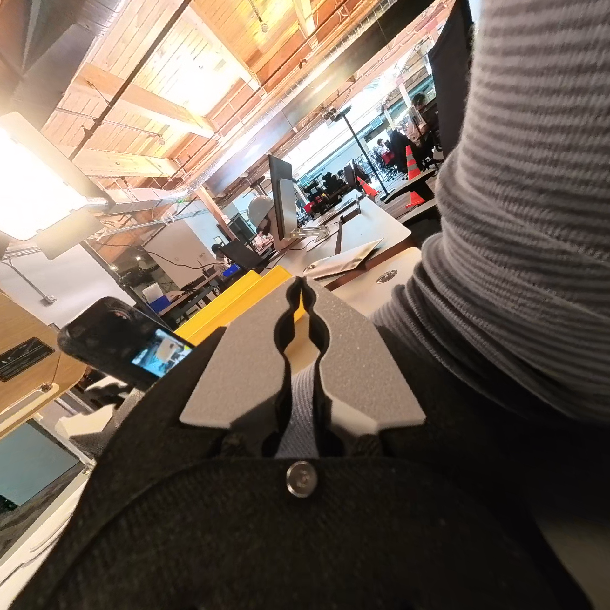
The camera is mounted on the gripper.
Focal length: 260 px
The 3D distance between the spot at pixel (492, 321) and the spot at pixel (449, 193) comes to 4.9 cm.
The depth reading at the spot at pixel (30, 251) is 412.0 cm.
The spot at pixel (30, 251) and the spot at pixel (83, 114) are 236.3 cm apart.
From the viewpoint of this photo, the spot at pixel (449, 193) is 9.2 cm away.
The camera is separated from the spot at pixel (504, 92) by 6.8 cm.
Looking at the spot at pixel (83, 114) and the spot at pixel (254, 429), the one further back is the spot at pixel (83, 114).
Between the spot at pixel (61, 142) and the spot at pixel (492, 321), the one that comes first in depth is the spot at pixel (492, 321).
